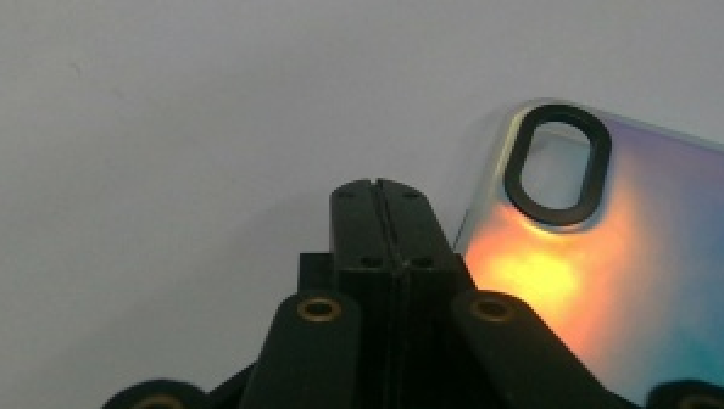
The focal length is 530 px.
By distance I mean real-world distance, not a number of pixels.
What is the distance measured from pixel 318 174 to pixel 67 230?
0.06 m

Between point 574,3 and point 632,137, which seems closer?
point 632,137

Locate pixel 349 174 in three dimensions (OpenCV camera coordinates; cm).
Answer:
(-0.3, -0.7, 12.7)

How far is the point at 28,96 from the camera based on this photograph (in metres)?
0.14

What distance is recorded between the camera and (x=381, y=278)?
7.3cm

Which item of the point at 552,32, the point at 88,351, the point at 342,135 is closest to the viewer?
the point at 88,351

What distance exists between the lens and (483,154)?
0.13 metres

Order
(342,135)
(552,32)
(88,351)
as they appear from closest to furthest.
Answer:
(88,351), (342,135), (552,32)

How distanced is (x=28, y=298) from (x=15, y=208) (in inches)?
0.95

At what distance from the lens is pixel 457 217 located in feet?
0.40

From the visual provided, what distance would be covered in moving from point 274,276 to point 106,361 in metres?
0.04

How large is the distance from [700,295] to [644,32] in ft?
0.26

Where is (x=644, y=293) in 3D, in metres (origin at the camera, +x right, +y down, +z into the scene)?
(0.058, 0.018, 0.115)

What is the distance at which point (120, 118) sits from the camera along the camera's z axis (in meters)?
0.13

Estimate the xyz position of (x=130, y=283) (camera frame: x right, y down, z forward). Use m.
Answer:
(-0.050, 0.017, 0.110)

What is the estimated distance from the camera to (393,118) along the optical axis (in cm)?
13.6

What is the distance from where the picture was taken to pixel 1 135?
128 mm

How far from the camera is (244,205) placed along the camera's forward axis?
0.12m

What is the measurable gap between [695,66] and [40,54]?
0.18m

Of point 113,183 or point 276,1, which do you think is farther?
point 276,1

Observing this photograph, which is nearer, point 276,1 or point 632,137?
point 632,137

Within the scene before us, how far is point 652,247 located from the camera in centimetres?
12.0

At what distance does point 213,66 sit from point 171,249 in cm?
5.6
